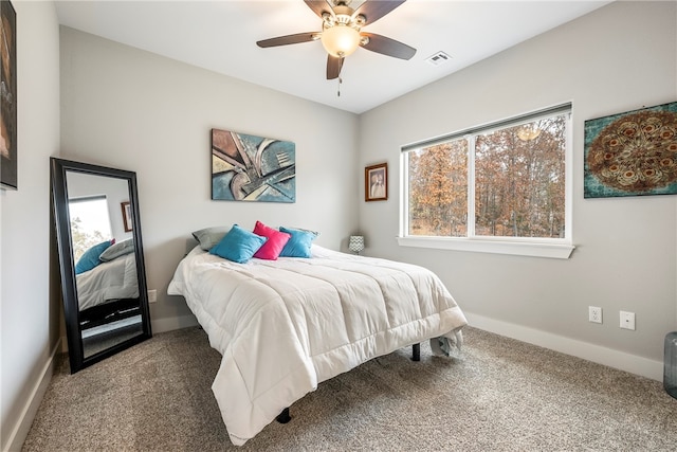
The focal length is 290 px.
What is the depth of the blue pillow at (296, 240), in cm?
285.5
